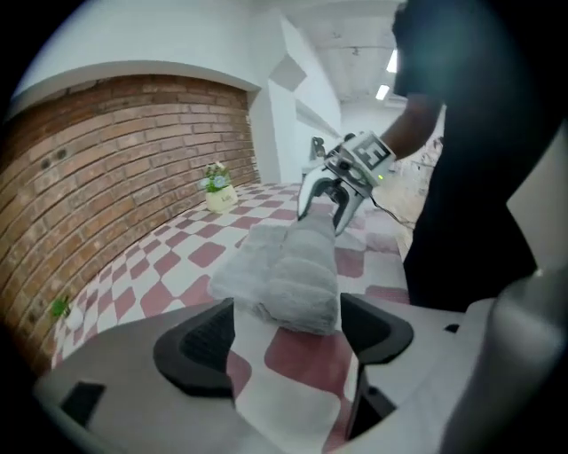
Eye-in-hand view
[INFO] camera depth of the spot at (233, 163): 79.9 centimetres.
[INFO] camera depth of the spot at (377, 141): 17.5 centimetres.
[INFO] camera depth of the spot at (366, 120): 346.5 centimetres.
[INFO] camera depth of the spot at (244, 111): 75.3 centimetres.
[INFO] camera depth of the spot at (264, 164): 97.4 centimetres.
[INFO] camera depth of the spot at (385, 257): 20.0 centimetres.
